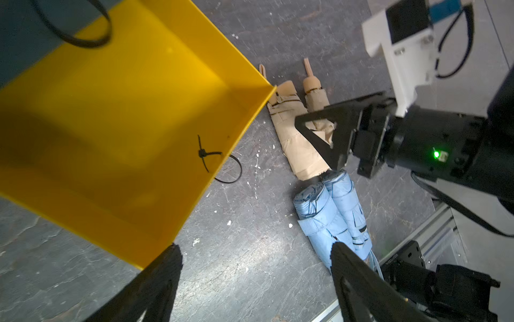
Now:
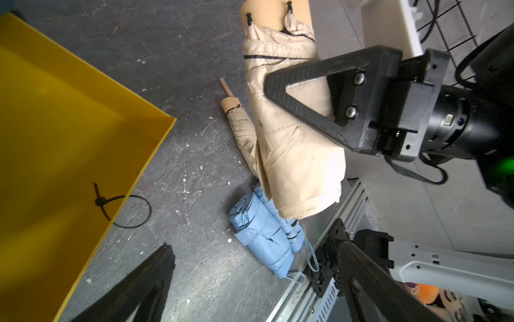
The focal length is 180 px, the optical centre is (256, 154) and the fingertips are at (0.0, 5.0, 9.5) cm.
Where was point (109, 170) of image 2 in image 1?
[207, 128]
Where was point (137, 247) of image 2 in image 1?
[213, 205]
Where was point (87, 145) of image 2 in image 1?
[195, 104]
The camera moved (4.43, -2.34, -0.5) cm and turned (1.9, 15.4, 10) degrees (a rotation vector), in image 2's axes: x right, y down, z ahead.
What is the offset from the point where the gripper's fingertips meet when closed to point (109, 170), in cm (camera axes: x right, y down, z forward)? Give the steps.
In image 1: (207, 128)
Lens distortion: small
With the camera's turn undone = (207, 128) rotated by (-1.9, -15.4, -10) degrees = (146, 146)
Disparity in x = 146 − 109 = 37 px
Pixels from centre = 146 − 256 = -110 px
Depth = (focal length × move right − pixels from centre × move ahead) ÷ disparity = (180 × 4.43 − (-110) × (-0.5)) ÷ 37 = (797.4 − 55) ÷ 37 = 742.4 ÷ 37 = 20.1 cm
Right of the camera = (x − centre x) × depth ÷ focal length = (109 − 256) × 20.1 ÷ 180 = -16.4 cm
Down from the camera = (y − centre y) × depth ÷ focal length = (170 − 154) × 20.1 ÷ 180 = 1.8 cm
From the fingertips = (right, down, depth) − fingertips = (-16.4, 1.8, 20.1) − (0.0, 5.0, 9.5) = (-16.4, -3.2, 10.6) cm
Between the fingers? no
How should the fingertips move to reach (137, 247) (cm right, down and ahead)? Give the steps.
In image 1: (213, 205)
Lens distortion: small
With the camera's turn undone = (213, 205) rotated by (-1.9, -15.4, -10) degrees = (168, 229)
Disparity in x = 168 − 137 = 31 px
Pixels from centre = 168 − 256 = -88 px
Depth = (focal length × move right − pixels from centre × move ahead) ÷ disparity = (180 × 4.43 − (-88) × (-0.5)) ÷ 31 = (797.4 − 44) ÷ 31 = 753.4 ÷ 31 = 24.3 cm
Right of the camera ≈ -16.1 cm
Down from the camera ≈ 11.7 cm
From the fingertips = (right, down, depth) − fingertips = (-16.1, 11.7, 24.3) − (0.0, 5.0, 9.5) = (-16.1, 6.7, 14.8) cm
Between the fingers? no
